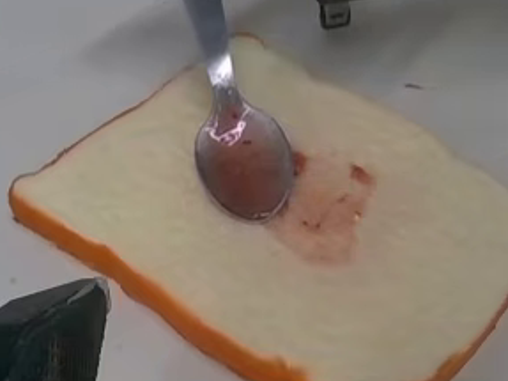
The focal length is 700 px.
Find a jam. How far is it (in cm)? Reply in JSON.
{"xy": [324, 202], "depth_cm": 23.0}
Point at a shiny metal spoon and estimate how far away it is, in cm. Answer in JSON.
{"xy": [238, 146], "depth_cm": 22.3}
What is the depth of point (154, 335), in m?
0.204
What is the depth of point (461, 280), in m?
0.211
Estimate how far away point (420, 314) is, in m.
0.203
